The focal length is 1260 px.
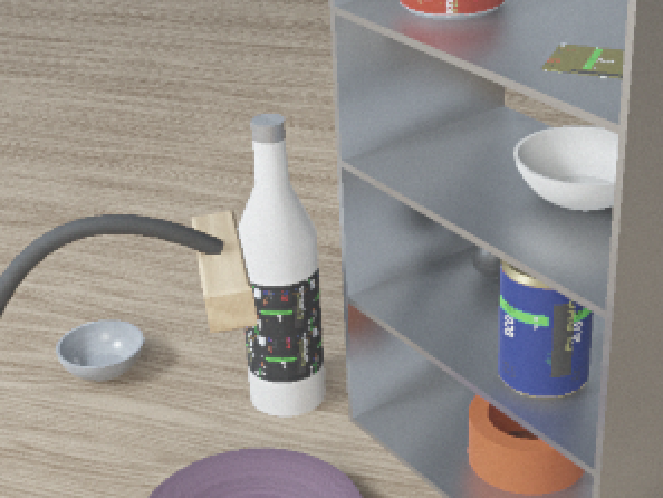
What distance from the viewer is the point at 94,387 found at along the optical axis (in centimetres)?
130.4

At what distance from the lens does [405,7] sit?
1.02 m

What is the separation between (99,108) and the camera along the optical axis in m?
1.96

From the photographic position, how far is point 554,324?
0.97 metres

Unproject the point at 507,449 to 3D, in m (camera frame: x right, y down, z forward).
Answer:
(0.154, 0.176, 1.102)

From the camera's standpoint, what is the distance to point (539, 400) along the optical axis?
1008 mm

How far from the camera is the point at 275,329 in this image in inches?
47.11

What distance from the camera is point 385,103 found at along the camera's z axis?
43.23 inches

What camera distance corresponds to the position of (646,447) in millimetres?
948

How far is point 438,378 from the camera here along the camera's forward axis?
128.0cm

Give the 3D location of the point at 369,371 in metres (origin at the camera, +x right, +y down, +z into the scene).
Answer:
(0.037, 0.119, 1.217)
